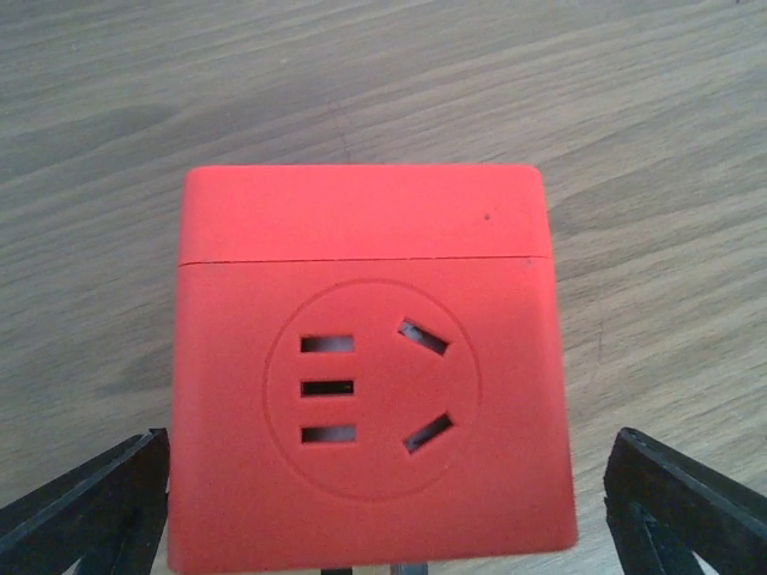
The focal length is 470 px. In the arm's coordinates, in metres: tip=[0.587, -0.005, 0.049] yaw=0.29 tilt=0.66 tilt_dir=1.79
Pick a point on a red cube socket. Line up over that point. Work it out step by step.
Red cube socket: at (372, 418)
Spot straight below the gripper: (385, 461)
Offset right in the image ≈ -0.004 m
Offset up in the image ≈ 0.010 m
Image right, in the arm's axes = (cos(yaw), sin(yaw)) = (cos(0.29), sin(0.29)) = (0.958, 0.286)
Image up, in the arm's axes = (-sin(yaw), cos(yaw)) = (-0.286, 0.958)
Move = offset right * image right + offset up * image up = -0.004 * (0.958, 0.286) + 0.010 * (-0.286, 0.958) = (-0.007, 0.008) m
Goal = tip + move = (0.587, -0.005) + (-0.007, 0.008) = (0.580, 0.003) m
Length of the move = sqrt((-0.007)^2 + 0.008^2) = 0.011 m
Lined up before moving (within 0.02 m)? 0.011 < 0.02, so yes
